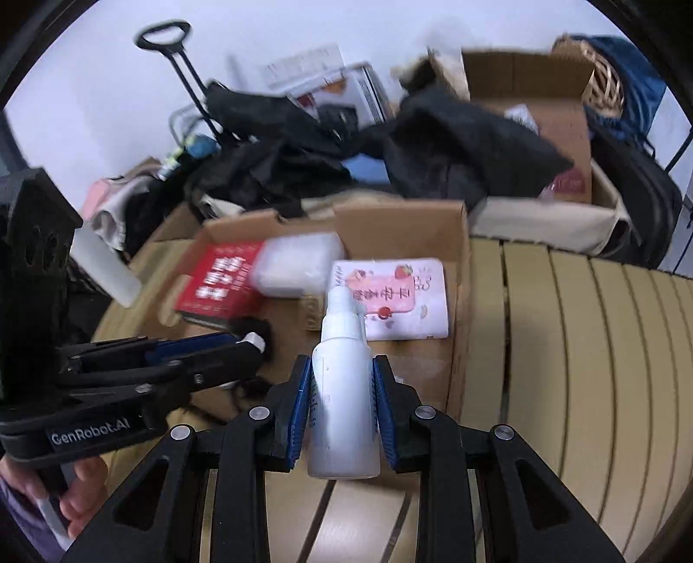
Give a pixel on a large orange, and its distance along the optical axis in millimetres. no large orange in view
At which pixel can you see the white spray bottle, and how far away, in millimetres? (342,390), 99 mm
